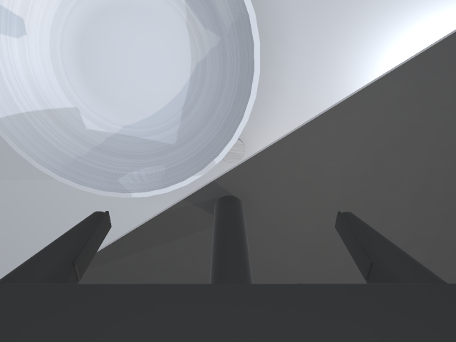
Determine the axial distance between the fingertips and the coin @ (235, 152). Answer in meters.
About 0.087 meters, forward only.
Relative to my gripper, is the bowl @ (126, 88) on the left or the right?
For the bowl @ (126, 88), it's left.
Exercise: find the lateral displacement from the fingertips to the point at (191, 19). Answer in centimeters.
Just about 1.8 centimeters left.
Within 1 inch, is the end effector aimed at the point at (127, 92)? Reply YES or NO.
NO
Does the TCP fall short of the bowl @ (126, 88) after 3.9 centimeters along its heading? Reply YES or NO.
YES
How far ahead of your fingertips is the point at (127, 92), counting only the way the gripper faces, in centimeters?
8.7 centimeters from the fingertips.
